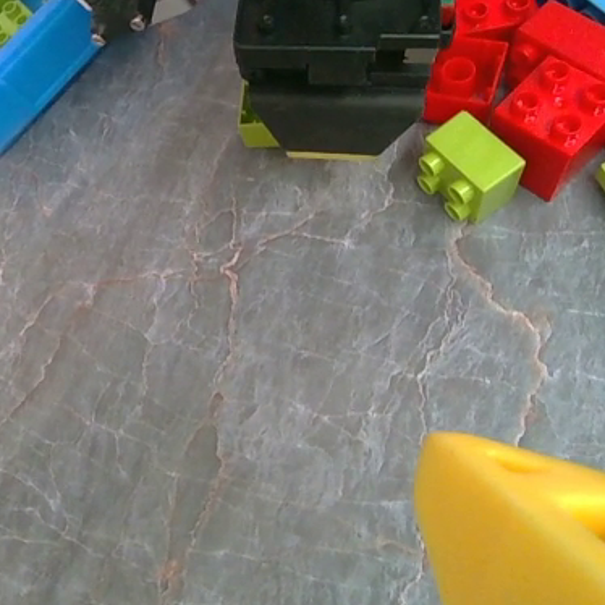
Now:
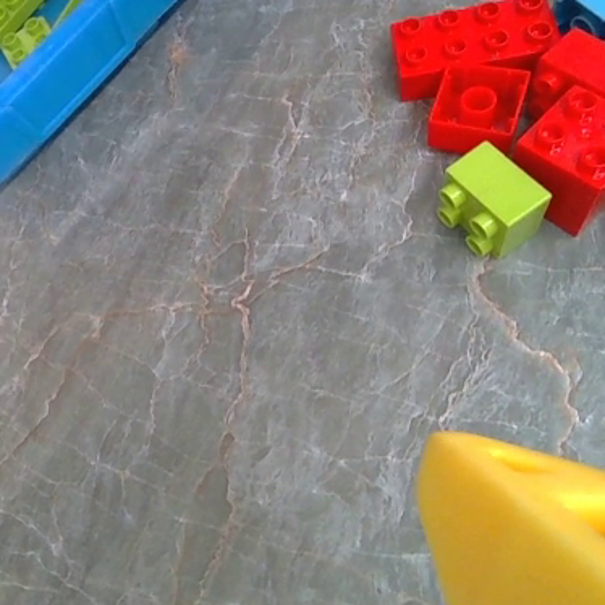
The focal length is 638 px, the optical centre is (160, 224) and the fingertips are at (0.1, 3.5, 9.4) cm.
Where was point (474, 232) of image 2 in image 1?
[452, 198]
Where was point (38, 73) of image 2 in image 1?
[28, 48]
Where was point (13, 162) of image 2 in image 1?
[6, 135]
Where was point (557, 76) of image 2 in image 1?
[533, 47]
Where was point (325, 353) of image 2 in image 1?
[310, 316]
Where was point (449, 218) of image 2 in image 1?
[429, 186]
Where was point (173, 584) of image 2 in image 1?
[166, 535]
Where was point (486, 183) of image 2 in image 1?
[463, 151]
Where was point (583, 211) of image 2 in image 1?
[555, 177]
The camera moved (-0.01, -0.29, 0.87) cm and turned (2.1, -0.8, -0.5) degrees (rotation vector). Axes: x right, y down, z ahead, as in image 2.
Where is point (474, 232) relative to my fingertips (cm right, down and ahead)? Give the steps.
Match in image 1: (452, 198)
Lens distortion: small
With the camera's turn undone = (452, 198) rotated by (-2.1, 0.8, 0.5) degrees = (463, 224)
Disparity in x = 463 - 474 = -11 px
Pixels from centre = 463 - 160 = 303 px
Depth = (focal length × move right - pixels from centre × move ahead) / disparity = (638 × (-0.01) - 303 × 0.87) / (-11) = (-6.38 - 263.61) / (-11) = -269.99 / (-11) = 24.5 cm
Right of the camera = (x - centre x) × depth / focal length = (474 - 160) × 24.5 / 638 = 12.1 cm
Down from the camera = (y - centre y) × depth / focal length = (232 - 224) × 24.5 / 638 = 0.3 cm
From the fingertips = (right, down, depth) - fingertips = (12.1, 0.3, 24.5) - (0.1, 3.5, 9.4) = (12.0, -3.2, 15.1) cm
Is that point where the fingertips would close? no
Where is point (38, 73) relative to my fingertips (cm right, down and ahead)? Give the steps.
Match in image 1: (28, 48)
Lens distortion: small
With the camera's turn undone = (28, 48) rotated by (-2.1, 0.8, 0.5) degrees = (40, 72)
Disparity in x = 40 - 38 = 2 px, too small to triangulate
Depth by eye ≈ 30.0 cm
Right of the camera = (x - centre x) × depth / focal length = (38 - 160) × 30.0 / 638 = -5.7 cm
Down from the camera = (y - centre y) × depth / focal length = (73 - 224) × 30.0 / 638 = -7.1 cm
From the fingertips = (right, down, depth) - fingertips = (-5.7, -7.1, 30.0) - (0.1, 3.5, 9.4) = (-5.8, -10.6, 20.6) cm
Is that point where the fingertips would close? no
